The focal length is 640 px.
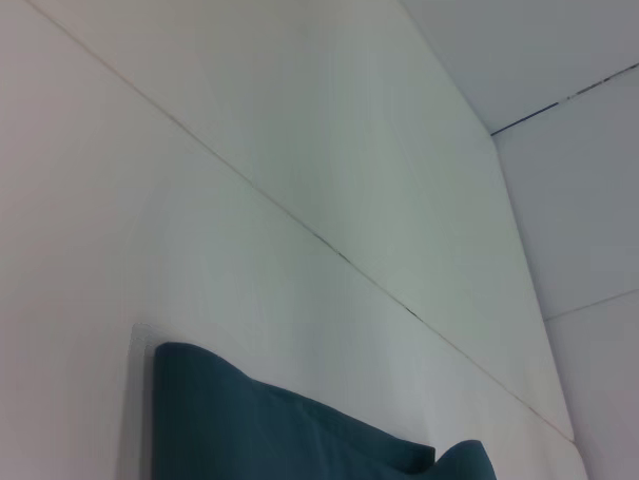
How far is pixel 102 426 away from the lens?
0.248m

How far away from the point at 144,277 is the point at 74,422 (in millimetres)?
77

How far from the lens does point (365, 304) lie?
481mm

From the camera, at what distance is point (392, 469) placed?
15.11 inches

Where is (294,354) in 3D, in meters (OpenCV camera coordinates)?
(-0.015, 0.067, 0.376)

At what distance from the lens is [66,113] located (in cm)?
29.7

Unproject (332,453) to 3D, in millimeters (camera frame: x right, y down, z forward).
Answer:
(7, 115, 348)

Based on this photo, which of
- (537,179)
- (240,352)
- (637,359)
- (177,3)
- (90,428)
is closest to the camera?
(90,428)

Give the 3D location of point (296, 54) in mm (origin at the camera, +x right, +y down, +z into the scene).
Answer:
(-20, -160, 555)

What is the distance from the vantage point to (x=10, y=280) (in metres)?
0.240

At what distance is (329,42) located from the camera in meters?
0.638

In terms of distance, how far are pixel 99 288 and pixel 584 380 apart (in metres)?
0.807

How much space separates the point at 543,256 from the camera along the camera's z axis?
40.42 inches

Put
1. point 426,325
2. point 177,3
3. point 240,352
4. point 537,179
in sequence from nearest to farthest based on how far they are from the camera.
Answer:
point 240,352 < point 177,3 < point 426,325 < point 537,179

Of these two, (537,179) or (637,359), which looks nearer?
(637,359)

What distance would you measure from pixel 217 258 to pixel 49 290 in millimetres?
109

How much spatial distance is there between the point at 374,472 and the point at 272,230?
6.17 inches

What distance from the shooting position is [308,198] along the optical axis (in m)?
0.468

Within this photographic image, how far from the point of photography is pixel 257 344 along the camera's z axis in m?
0.350

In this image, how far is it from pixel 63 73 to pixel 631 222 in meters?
0.881

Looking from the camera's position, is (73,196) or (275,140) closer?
(73,196)

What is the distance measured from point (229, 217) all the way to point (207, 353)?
10.5cm
